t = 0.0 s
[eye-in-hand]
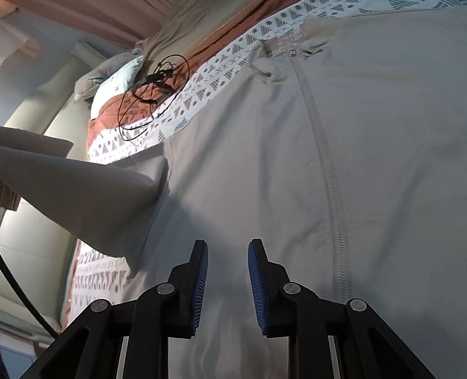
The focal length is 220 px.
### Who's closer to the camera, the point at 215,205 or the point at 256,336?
the point at 256,336

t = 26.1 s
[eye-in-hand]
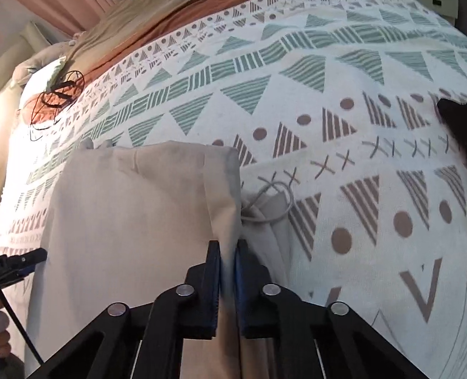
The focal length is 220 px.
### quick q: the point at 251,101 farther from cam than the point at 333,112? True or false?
true

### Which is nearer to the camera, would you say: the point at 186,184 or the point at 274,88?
the point at 186,184

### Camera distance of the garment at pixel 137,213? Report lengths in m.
0.177 meters

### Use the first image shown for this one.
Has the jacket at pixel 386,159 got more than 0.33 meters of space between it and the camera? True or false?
false

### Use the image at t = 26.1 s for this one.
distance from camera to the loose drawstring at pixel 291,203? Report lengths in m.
0.163 meters

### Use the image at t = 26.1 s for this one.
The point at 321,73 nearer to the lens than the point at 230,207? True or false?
false

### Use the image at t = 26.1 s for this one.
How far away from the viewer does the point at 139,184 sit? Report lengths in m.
0.187 meters

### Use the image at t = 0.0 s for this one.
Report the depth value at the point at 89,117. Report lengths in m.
1.048 meters

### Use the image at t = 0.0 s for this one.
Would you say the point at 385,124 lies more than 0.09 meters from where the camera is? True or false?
true

